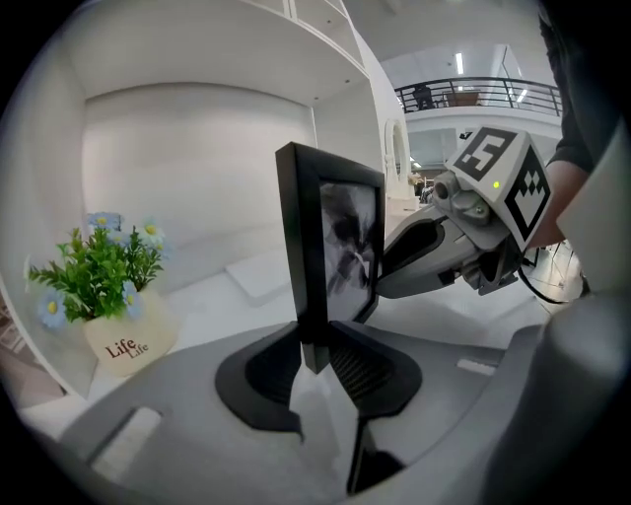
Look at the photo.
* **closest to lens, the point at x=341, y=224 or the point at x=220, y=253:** the point at x=341, y=224
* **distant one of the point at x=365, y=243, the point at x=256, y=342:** the point at x=365, y=243
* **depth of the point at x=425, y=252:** 0.120 metres
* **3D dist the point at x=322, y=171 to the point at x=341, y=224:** 0.039 metres
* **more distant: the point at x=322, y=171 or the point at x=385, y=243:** the point at x=385, y=243
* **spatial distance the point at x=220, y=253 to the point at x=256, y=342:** 0.346 metres
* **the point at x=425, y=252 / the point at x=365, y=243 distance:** 0.059 metres
